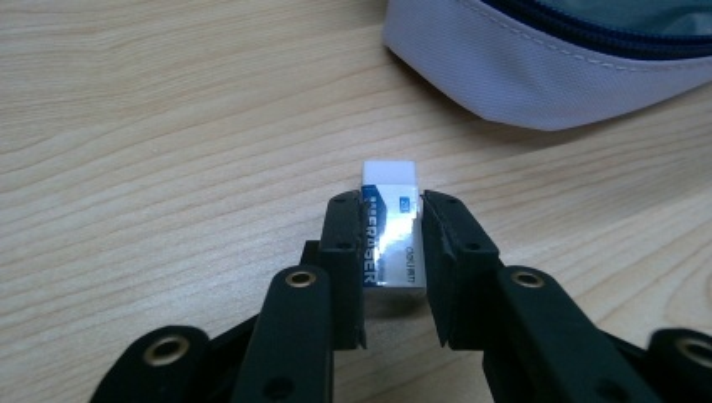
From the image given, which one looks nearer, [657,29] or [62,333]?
[62,333]

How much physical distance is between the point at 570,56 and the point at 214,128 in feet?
0.39

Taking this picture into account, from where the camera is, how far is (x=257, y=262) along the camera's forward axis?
0.365 ft

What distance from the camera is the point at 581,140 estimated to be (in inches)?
5.41

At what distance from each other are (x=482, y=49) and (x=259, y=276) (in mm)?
96

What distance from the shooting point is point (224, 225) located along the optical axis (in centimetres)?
11.8

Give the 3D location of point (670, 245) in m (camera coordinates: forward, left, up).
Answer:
(0.115, -0.100, -0.014)

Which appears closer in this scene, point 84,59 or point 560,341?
point 560,341

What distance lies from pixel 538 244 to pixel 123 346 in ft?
0.41

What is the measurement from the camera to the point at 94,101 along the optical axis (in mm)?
146

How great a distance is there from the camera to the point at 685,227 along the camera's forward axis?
11.8cm

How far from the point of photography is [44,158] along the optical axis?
0.13m

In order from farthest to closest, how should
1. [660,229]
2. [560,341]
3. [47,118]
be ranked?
[47,118] > [660,229] > [560,341]

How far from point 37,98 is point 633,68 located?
0.21m

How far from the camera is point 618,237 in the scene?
116 mm

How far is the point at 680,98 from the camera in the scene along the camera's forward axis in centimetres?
14.9

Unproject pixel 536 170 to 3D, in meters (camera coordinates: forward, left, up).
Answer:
(0.130, -0.064, 0.011)
